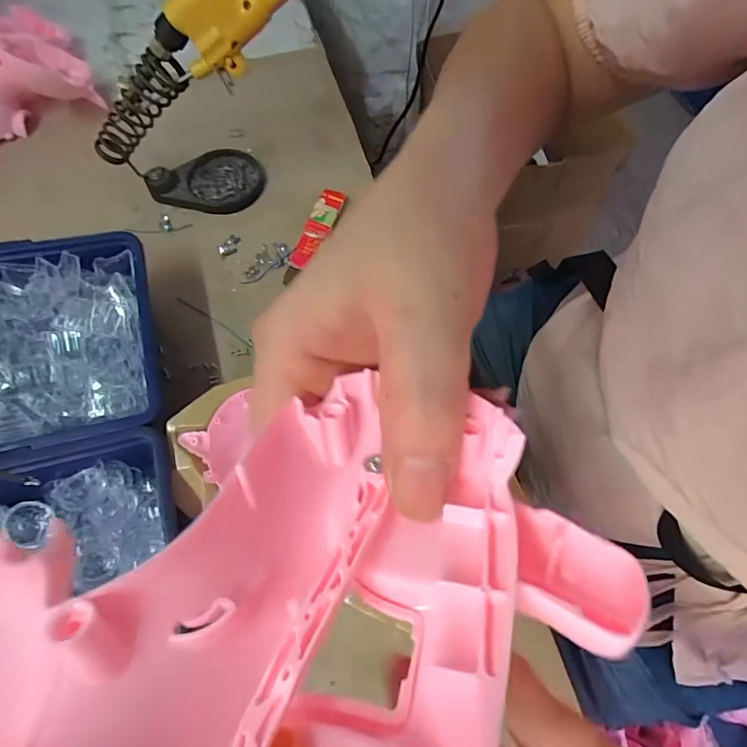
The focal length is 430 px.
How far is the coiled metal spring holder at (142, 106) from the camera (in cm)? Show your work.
Opposite edges: (172, 56), (103, 160)
Actual span ≈ 9.1 cm
Apparent span = √((172 - 103)² + (160 - 56)²) = 125 px
Depth = focal length · actual span / apparent span = 430 · 9.1 / 125 = 31.3 cm
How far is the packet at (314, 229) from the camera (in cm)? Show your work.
Opposite edges: (336, 190), (297, 269)
Actual span ≈ 7.4 cm
Apparent span = √((336 - 297)² + (269 - 190)²) = 88 px
Depth = focal length · actual span / apparent span = 430 · 7.4 / 88 = 36.2 cm
